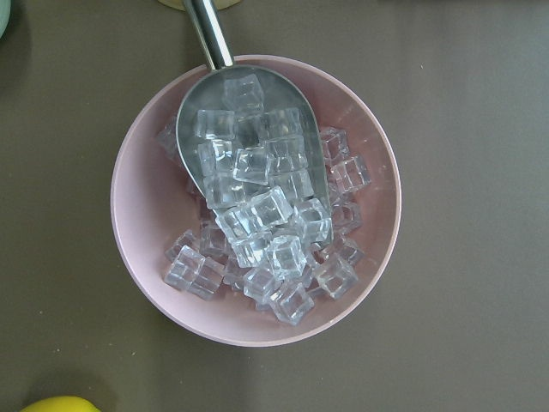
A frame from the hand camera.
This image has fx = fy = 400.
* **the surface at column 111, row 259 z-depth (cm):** 37.5
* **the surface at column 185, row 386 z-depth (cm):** 37.1
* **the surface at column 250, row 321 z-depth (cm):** 30.1
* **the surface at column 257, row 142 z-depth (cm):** 28.3
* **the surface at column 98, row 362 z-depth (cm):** 37.5
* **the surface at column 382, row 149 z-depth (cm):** 27.1
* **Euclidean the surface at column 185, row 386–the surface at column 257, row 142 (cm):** 24.3
